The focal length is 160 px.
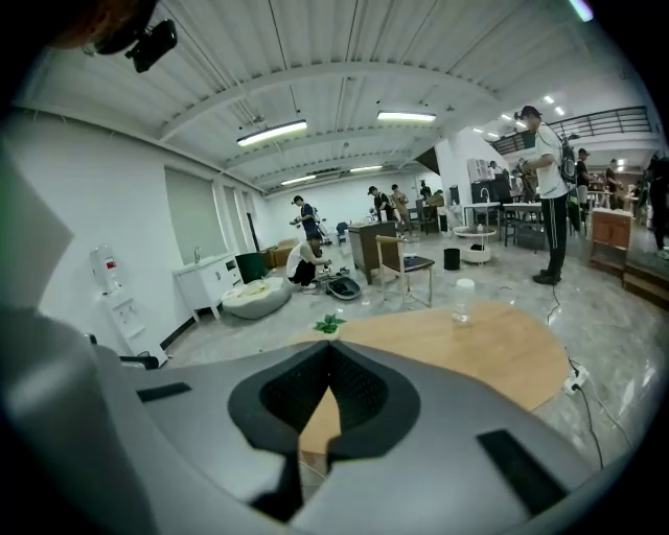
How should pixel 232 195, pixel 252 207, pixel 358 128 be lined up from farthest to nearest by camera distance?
pixel 252 207 → pixel 232 195 → pixel 358 128

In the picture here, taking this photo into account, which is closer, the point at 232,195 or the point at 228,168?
the point at 228,168

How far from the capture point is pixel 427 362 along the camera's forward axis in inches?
14.76

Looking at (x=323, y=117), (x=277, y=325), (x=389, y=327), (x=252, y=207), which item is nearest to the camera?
(x=389, y=327)

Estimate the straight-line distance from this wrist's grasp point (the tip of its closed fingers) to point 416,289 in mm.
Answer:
1816

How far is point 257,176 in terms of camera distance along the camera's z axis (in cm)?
453.2

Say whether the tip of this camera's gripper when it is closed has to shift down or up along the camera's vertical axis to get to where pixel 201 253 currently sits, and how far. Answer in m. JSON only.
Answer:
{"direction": "up", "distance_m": 0.255}

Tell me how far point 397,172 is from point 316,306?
5560 mm

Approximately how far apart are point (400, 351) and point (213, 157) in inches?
172.10

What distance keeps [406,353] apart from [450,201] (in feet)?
16.198

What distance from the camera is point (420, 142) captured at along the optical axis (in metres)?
3.727

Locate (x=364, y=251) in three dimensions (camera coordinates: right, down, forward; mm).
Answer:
(417, -154, 1938)

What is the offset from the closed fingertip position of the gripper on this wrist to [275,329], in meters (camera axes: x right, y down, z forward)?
(-0.548, 0.612, 1.373)

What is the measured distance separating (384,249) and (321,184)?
4155 mm

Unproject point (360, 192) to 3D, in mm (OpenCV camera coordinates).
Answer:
(1005, -2427, 5108)

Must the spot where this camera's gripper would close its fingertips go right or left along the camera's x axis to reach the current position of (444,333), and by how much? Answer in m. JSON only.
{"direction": "right", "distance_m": 0.401}

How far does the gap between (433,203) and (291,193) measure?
474.0 centimetres

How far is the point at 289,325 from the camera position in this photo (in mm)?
1509

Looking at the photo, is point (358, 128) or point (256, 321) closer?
point (256, 321)

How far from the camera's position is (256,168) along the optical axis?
3977 mm

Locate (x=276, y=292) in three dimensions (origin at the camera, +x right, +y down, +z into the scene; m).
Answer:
(-0.683, 0.359, 1.922)

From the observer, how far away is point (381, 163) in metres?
4.719

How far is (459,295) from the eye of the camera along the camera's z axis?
1.530 feet

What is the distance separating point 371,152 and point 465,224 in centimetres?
353.0

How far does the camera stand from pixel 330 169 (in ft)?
16.225

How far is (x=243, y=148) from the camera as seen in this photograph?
274.8 centimetres

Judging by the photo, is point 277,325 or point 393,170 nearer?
point 277,325
